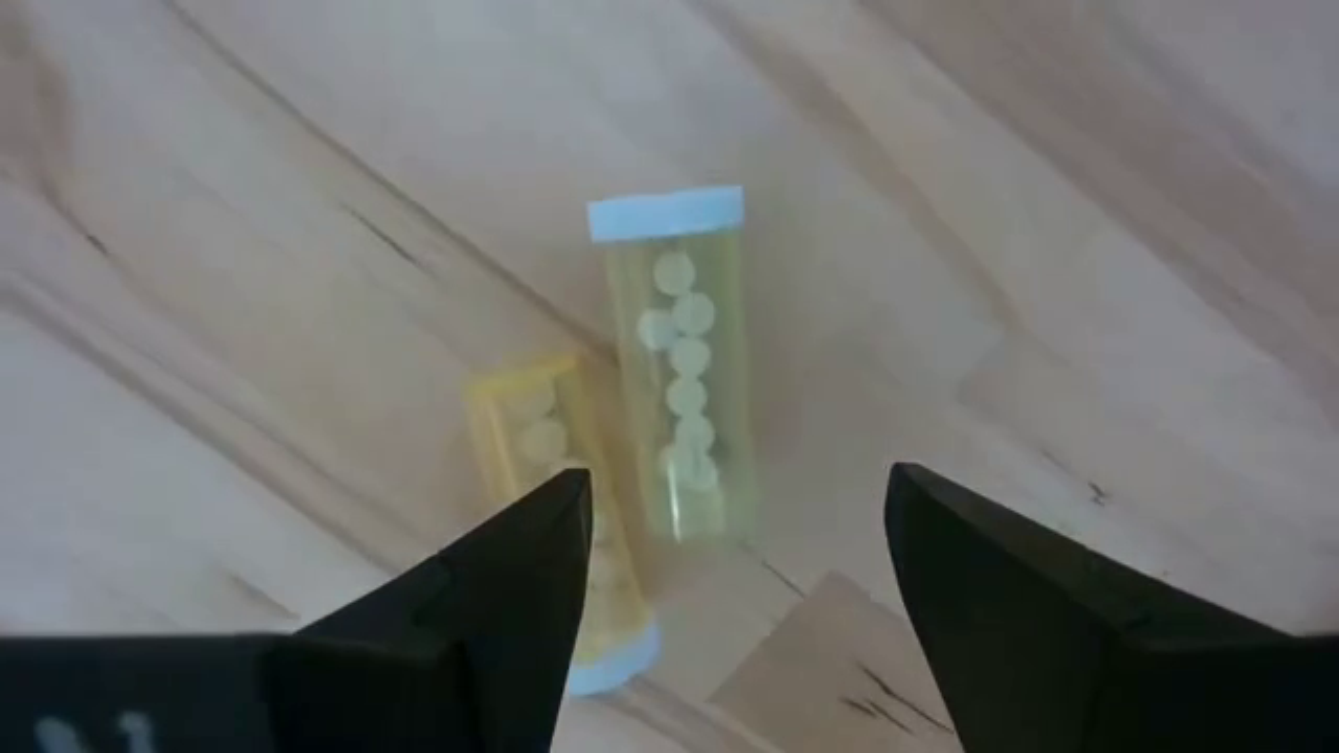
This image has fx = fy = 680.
From this photo, how wide is the pale yellowish bottle @ column 666, row 231? Reply in plain English.
The real width of the pale yellowish bottle @ column 666, row 231 is roughly 2.4 cm.
Length of the pale yellowish bottle @ column 666, row 231 (longest side)? Reply in plain English.
From one end to the other, the pale yellowish bottle @ column 666, row 231 is roughly 6.8 cm.
